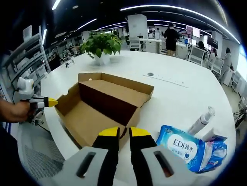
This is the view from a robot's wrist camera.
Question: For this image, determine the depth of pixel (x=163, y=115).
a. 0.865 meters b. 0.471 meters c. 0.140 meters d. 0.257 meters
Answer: d

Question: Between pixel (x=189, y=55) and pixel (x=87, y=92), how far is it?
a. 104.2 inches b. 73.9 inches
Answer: a

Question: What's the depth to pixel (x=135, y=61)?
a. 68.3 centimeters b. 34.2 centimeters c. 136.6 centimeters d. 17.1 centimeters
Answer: a

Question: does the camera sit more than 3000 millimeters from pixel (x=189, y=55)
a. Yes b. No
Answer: b

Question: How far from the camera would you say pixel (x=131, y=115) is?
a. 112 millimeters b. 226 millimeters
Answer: b

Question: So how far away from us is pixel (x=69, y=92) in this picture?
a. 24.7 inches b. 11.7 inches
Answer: b

